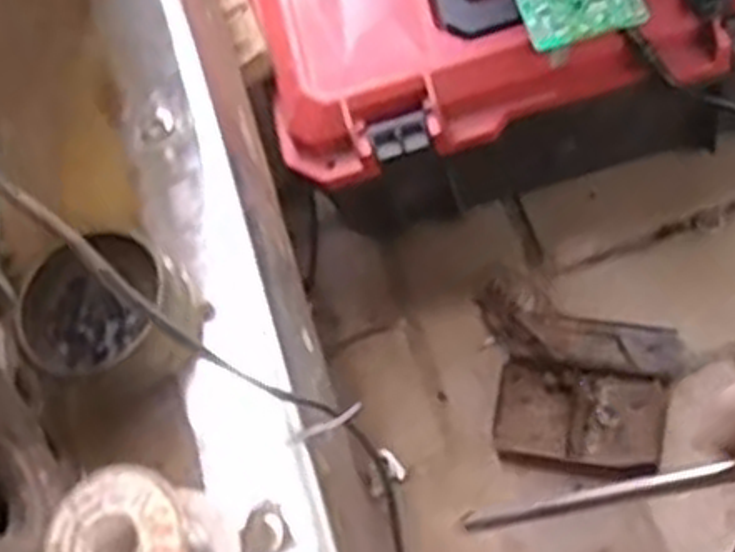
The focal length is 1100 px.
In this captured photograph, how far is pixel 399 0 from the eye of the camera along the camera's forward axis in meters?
0.678

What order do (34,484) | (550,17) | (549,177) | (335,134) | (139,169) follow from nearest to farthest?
(34,484) < (139,169) < (550,17) < (335,134) < (549,177)

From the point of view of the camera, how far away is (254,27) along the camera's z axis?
68.6 cm

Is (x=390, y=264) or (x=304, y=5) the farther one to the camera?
(x=390, y=264)

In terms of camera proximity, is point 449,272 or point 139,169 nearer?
point 139,169

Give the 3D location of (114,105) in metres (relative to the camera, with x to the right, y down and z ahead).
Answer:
(-0.117, -0.079, 0.525)

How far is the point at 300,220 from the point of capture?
2.699ft

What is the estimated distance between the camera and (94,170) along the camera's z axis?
51.4cm

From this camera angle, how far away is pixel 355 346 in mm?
787

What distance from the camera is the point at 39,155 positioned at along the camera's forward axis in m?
0.527

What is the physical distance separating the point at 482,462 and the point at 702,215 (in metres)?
0.231

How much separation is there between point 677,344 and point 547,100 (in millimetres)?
189

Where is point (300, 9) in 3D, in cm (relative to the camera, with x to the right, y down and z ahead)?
(-4.1, -16.4, 69.0)

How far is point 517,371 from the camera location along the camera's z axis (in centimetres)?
74.3

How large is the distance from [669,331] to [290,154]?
10.73 inches

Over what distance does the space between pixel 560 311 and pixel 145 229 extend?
35.5 cm

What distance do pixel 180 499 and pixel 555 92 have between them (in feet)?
1.143

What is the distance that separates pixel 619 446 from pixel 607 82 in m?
0.237

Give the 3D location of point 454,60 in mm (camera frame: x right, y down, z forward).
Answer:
(51, -125, 645)

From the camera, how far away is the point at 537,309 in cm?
71.6

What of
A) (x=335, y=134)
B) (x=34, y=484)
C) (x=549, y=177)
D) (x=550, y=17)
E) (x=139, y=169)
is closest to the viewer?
(x=34, y=484)

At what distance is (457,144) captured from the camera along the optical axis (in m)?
0.664

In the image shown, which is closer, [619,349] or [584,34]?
[584,34]
